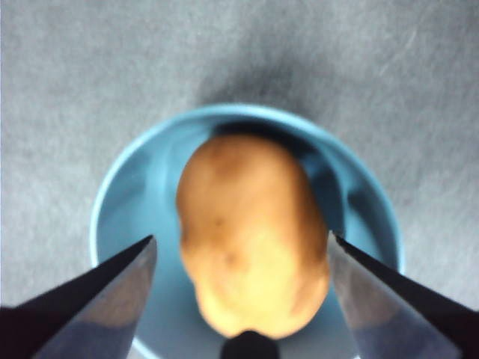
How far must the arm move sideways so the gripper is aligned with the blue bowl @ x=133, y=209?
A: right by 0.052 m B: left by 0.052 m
B
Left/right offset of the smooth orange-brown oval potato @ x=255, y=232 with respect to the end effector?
Right by 0.004 m.
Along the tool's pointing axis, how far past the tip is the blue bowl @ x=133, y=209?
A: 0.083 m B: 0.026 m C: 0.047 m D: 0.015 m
B
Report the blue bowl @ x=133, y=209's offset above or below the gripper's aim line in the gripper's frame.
Up by 0.002 m.
